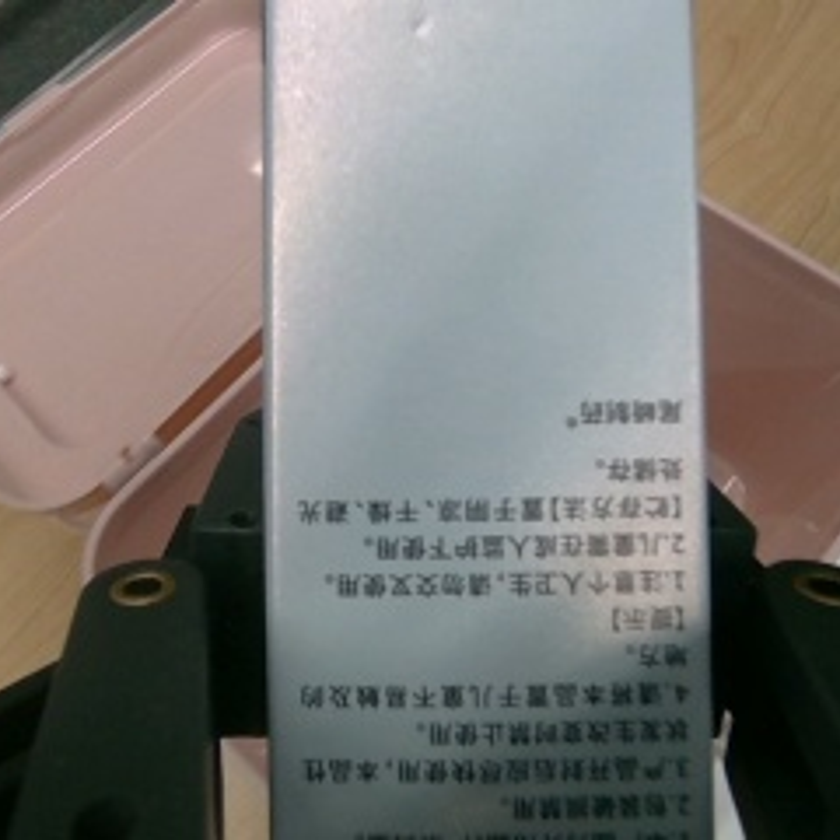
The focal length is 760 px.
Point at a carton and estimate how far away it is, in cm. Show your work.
Pixel: (481, 351)
Endpoints: (267, 420), (701, 420)
Size in pixels = 701 − 267 = 434 px
Physical size ≈ 4.1 cm
Distance from the camera = focal length × physical size ÷ size in pixels = 760 × 4.1 ÷ 434 = 7.2 cm
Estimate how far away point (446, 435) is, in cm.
7.2
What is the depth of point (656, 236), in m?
0.071
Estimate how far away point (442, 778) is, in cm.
7.0
